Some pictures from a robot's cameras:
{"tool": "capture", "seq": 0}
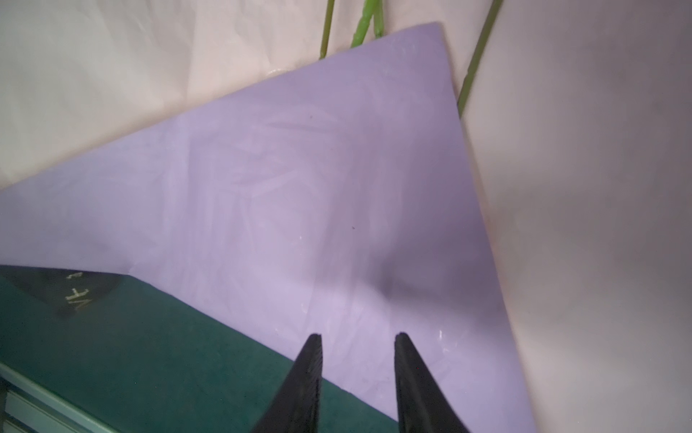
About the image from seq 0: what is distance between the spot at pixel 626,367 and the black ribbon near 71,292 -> 32.5 cm
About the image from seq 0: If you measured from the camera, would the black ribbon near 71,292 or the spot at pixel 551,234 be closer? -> The spot at pixel 551,234
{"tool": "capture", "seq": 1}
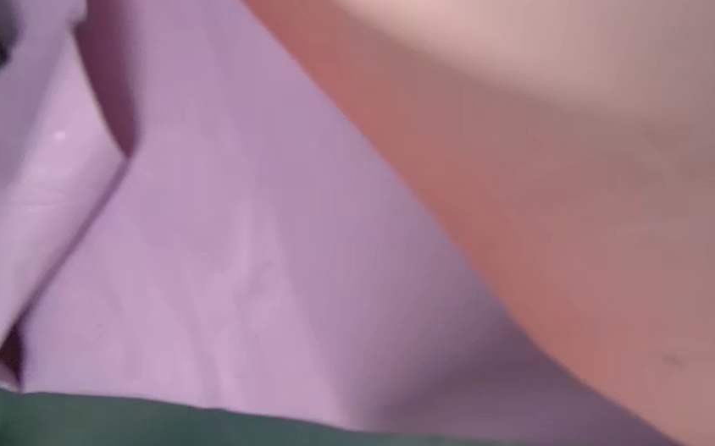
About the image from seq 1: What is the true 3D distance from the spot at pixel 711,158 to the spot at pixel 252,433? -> 12.2 cm
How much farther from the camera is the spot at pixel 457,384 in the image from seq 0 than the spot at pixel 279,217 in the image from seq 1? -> 2.7 cm
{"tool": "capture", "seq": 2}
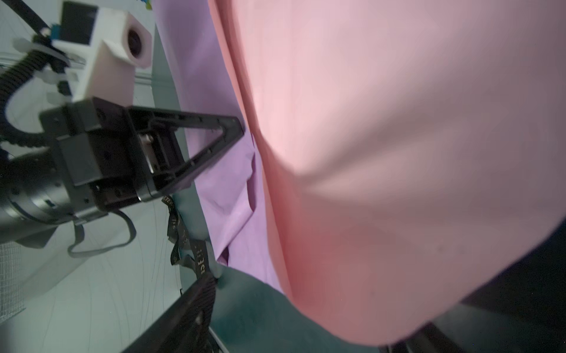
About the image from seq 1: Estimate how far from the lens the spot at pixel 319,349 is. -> 12.3 cm
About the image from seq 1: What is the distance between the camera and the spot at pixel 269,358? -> 13.3 cm
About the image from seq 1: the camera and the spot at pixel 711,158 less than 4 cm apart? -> No
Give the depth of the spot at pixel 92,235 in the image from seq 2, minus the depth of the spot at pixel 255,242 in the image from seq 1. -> 45.3 cm
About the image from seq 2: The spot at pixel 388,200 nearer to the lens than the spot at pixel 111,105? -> Yes
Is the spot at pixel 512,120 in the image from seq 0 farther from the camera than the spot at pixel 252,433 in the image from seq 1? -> No
